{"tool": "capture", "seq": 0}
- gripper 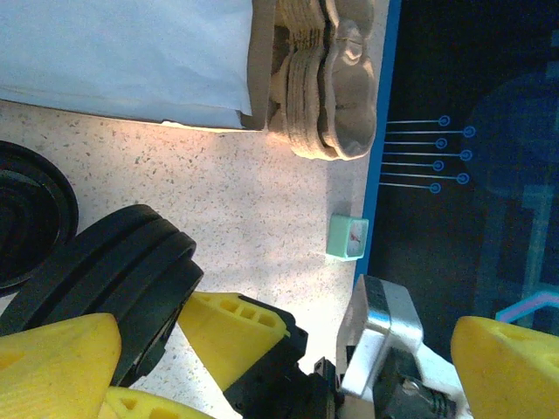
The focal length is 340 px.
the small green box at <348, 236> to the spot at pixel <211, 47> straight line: 30.2 cm.
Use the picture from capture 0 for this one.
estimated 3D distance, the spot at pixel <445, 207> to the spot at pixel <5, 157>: 55.2 cm.
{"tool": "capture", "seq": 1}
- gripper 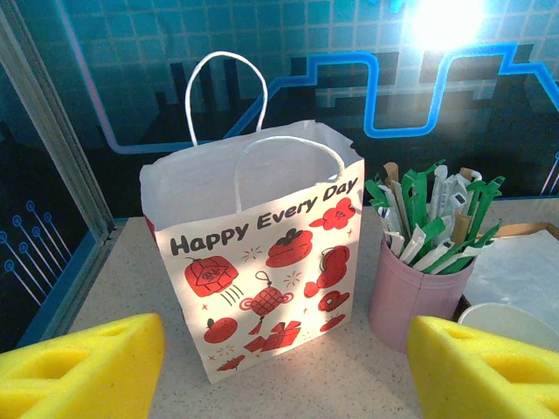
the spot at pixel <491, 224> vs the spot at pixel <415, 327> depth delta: 54.5 cm.
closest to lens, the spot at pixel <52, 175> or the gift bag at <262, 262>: The gift bag at <262, 262>.
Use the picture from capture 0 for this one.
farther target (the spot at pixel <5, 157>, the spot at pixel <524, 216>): The spot at pixel <524, 216>.
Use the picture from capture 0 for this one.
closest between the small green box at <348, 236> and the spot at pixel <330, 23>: The spot at pixel <330, 23>.
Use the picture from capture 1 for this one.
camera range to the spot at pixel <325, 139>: 40.3 cm.
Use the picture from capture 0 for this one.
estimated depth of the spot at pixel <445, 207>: 54.4 cm.
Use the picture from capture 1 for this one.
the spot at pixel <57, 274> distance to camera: 59.7 cm.
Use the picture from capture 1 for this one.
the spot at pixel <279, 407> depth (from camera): 40.2 cm.
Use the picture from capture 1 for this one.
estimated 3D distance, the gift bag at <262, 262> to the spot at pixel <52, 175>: 47.4 cm.
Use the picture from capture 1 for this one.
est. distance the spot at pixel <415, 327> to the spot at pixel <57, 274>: 67.1 cm.
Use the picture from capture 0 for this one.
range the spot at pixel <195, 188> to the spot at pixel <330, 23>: 18.3 cm.
